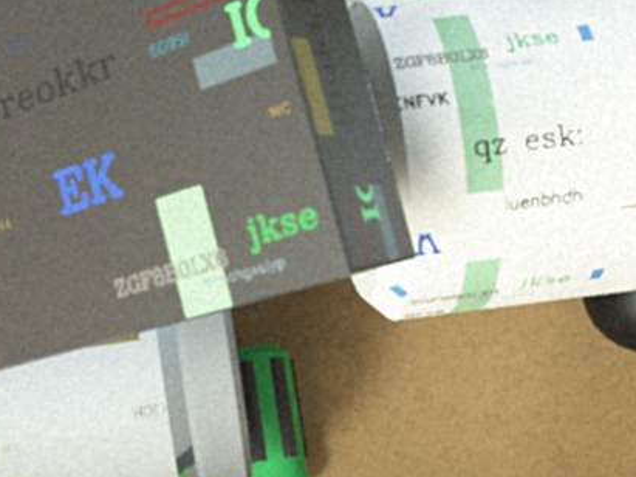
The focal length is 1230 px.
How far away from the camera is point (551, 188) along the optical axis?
27.9 centimetres

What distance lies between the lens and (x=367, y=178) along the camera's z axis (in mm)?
236

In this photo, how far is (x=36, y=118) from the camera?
242 mm

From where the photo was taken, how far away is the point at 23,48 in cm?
24.2

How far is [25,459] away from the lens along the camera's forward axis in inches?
12.41

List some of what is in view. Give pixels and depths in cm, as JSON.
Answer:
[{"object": "jar", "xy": [632, 129], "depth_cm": 28.0}, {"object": "box", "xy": [16, 133], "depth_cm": 24.4}, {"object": "screwdriver", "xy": [276, 449], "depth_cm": 39.0}]

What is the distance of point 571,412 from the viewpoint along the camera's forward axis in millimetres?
419
